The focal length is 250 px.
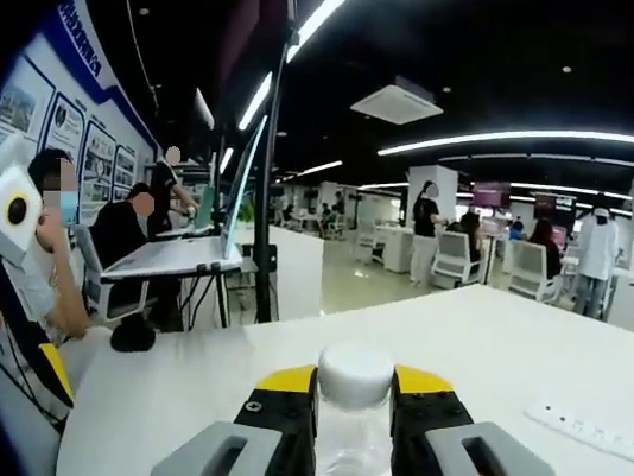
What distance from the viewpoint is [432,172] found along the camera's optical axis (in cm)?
507.5

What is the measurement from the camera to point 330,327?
1.623ft

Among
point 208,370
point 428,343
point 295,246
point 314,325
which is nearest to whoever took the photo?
point 208,370

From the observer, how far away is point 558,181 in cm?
334.5

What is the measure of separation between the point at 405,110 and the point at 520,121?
180.6 cm

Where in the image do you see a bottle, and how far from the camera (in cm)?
(353, 438), 20.5 cm

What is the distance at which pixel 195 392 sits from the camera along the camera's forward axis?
261mm

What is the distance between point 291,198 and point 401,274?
9.524 ft

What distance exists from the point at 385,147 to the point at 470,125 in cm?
207.0

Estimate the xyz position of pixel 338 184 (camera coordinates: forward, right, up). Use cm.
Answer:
(551.5, 47.2, 119.6)

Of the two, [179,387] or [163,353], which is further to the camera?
[163,353]

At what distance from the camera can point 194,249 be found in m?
0.494

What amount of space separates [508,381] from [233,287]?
278.7 cm

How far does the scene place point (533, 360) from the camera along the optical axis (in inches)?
11.53

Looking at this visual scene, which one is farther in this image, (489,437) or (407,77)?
(407,77)

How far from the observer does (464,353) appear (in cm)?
36.4

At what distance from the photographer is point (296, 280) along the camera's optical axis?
6.547ft

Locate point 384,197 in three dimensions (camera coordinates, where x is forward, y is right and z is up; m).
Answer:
(5.518, 1.503, 0.933)
